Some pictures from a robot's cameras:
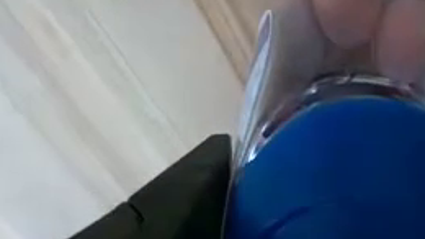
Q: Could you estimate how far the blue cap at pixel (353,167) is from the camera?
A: 7.2 cm
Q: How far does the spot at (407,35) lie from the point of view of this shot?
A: 9.6 cm
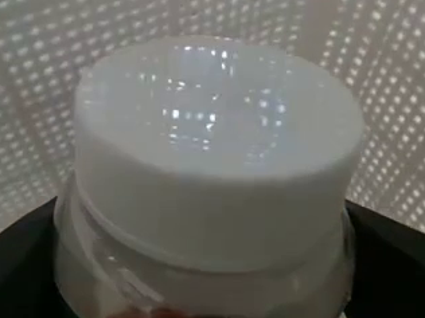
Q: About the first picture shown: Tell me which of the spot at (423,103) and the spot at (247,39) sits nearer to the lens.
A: The spot at (423,103)
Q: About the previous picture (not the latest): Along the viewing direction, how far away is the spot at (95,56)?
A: 17.2 cm
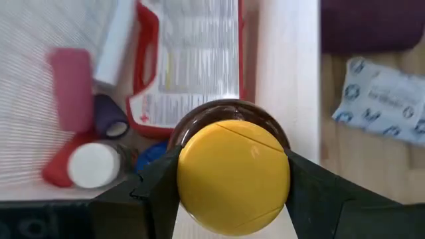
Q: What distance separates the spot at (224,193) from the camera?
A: 9.0 cm
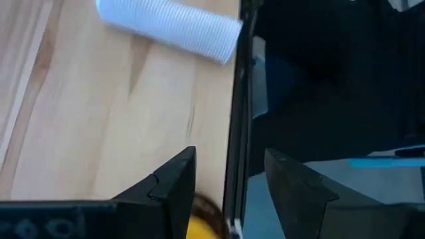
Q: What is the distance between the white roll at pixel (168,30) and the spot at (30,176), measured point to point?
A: 21.5 cm
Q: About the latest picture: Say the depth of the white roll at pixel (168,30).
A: 24.5 cm
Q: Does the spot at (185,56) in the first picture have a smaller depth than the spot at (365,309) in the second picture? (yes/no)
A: No
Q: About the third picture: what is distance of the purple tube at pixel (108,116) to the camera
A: 29.8 cm
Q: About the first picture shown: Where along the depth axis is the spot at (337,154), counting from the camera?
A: 7.3 cm
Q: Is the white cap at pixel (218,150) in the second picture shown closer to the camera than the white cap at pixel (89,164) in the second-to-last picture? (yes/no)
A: Yes
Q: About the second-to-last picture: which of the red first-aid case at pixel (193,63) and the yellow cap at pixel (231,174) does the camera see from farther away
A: The red first-aid case
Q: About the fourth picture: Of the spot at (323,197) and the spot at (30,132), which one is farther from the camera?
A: The spot at (30,132)
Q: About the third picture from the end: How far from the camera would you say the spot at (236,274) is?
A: 7.2 cm
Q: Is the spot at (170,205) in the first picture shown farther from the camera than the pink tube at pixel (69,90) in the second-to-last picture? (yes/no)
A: No
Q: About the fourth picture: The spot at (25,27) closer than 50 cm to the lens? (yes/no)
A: Yes
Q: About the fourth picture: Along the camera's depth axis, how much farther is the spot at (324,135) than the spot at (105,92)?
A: 29.8 cm
